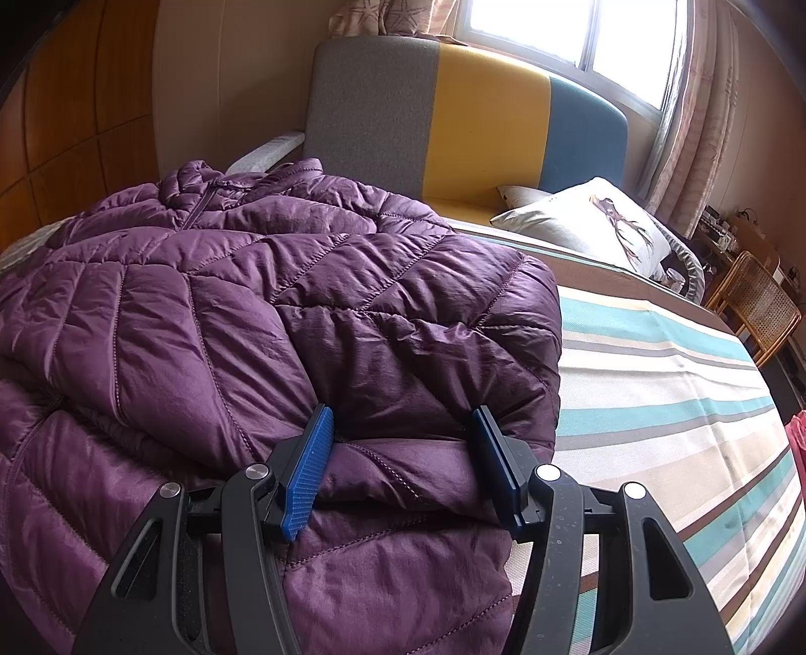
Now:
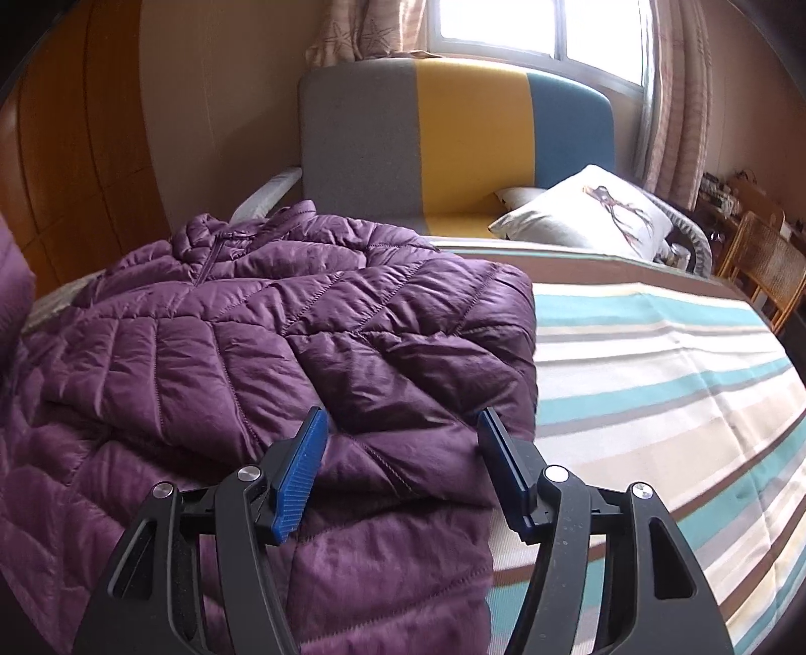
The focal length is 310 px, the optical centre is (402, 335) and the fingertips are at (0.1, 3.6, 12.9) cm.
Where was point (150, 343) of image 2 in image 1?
[114, 293]
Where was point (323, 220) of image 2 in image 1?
[330, 180]
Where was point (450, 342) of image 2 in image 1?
[470, 340]
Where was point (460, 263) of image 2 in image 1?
[484, 245]
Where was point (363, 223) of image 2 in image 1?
[375, 190]
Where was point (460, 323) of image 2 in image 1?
[484, 315]
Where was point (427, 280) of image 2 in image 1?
[448, 259]
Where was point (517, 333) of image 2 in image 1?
[546, 336]
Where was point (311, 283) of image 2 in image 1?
[309, 244]
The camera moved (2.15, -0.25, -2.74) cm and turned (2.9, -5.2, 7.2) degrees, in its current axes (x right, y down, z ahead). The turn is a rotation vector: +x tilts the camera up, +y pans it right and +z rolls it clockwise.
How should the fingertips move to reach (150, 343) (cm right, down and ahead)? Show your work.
In image 1: (114, 293)
Lens distortion: too large to triangulate
Estimated depth ~ 13.7 cm
Right of the camera ~ -14.7 cm
Down from the camera ~ 0.5 cm
Offset = (right, down, depth) - fingertips = (-14.7, 0.5, 13.7) - (0.1, 3.6, 12.9) = (-14.8, -3.1, 0.8) cm
If I closed now, would that point be between the fingertips? no
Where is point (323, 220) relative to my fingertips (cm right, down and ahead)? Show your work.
In image 1: (330, 180)
Lens distortion: too large to triangulate
Estimated depth ~ 28.6 cm
Right of the camera ~ -7.8 cm
Down from the camera ~ -11.4 cm
Offset = (right, down, depth) - fingertips = (-7.8, -11.4, 28.6) - (0.1, 3.6, 12.9) = (-7.9, -15.0, 15.7) cm
If I closed now, would that point be between the fingertips? no
